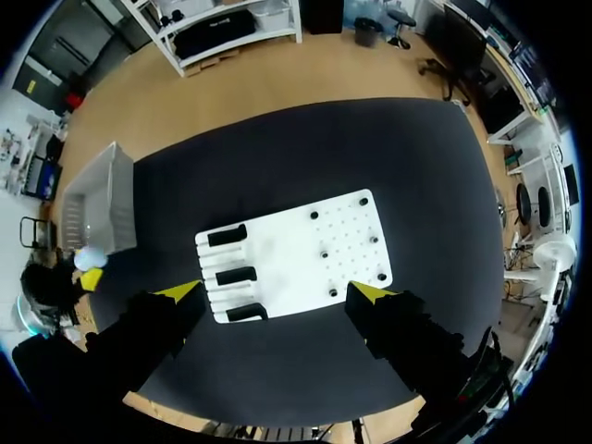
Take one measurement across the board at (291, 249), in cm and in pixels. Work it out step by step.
True span ≈ 16.1 cm
Edges: (281, 210), (307, 311)
Span in pixels = √((307 − 281)² + (311 − 210)²) = 104 px
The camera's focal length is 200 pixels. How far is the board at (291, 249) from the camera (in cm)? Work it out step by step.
Depth = focal length × true span / span in pixels = 200 × 16.1 / 104 = 31.0 cm
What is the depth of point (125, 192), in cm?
31.8
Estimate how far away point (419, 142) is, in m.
0.293
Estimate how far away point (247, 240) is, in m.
0.298
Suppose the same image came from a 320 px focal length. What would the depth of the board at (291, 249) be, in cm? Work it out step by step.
Depth = focal length × true span / span in pixels = 320 × 16.1 / 104 = 49.5 cm
